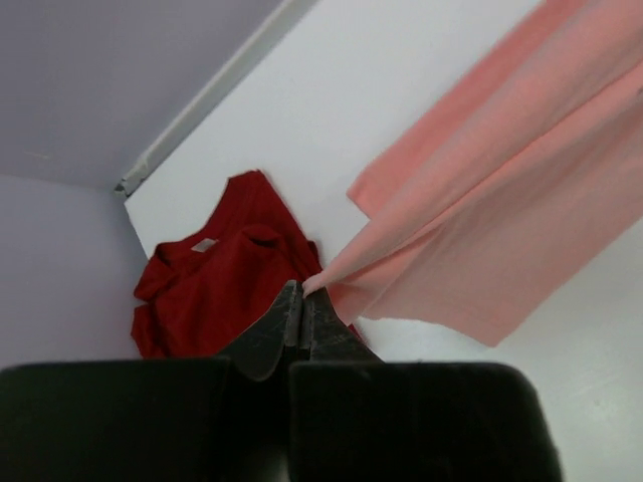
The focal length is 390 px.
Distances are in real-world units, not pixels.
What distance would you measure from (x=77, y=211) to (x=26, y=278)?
0.426 ft

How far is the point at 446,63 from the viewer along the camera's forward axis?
0.357 metres

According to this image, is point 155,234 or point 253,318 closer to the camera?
point 253,318

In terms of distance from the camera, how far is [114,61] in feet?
1.335

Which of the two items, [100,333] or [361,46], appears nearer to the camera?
[361,46]

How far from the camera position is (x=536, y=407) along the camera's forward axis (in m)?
0.032

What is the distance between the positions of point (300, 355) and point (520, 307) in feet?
0.933

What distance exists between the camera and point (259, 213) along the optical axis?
0.423 metres

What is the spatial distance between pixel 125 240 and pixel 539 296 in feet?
1.686

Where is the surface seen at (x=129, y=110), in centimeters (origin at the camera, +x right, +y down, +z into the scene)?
(-23.6, -16.4, 47.1)

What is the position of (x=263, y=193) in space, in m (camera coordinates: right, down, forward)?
(-0.065, -0.058, 0.425)

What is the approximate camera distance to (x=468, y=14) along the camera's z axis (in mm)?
349

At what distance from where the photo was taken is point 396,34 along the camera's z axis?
379 millimetres

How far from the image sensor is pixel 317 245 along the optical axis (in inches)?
16.21

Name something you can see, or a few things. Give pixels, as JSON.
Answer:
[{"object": "cloth", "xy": [502, 201]}]

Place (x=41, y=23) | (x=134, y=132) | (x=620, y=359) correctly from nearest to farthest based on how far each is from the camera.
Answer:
(x=620, y=359) → (x=41, y=23) → (x=134, y=132)

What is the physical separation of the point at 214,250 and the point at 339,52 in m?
0.250

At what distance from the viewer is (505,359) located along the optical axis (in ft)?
1.073
